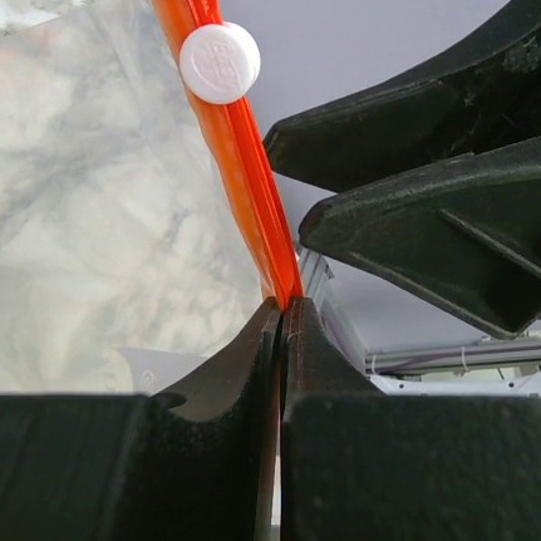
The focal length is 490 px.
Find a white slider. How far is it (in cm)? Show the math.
Position in the image: (220, 62)
Opposite edges: (184, 80), (255, 45)
Apparent size = √((255 - 184)² + (80 - 45)²) = 79 px
True size ≈ 1.6 cm
Depth = focal length · true size / apparent size = 490 · 1.6 / 79 = 9.9 cm
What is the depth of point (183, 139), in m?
0.577
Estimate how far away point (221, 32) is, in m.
0.099
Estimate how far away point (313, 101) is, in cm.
64.5
